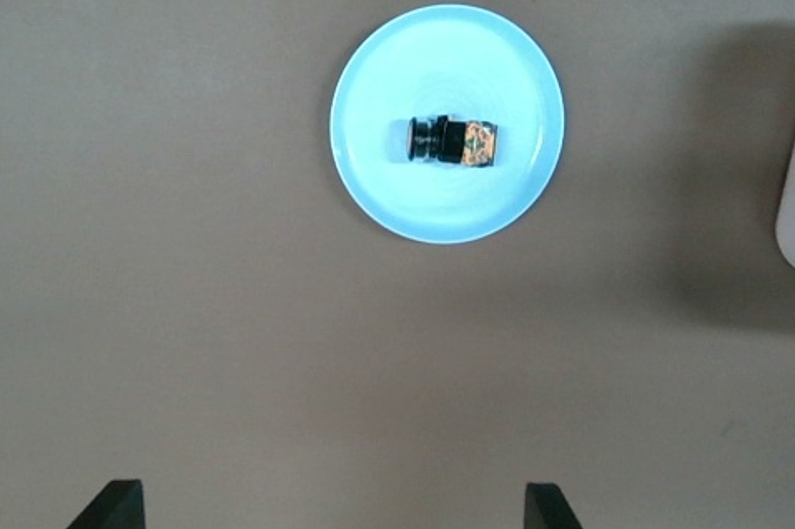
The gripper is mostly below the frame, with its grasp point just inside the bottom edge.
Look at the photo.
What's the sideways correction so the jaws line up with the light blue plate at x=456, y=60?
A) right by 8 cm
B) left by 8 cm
A
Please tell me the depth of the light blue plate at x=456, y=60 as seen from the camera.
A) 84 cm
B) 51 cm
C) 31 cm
B
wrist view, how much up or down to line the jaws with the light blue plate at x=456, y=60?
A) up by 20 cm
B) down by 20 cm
A
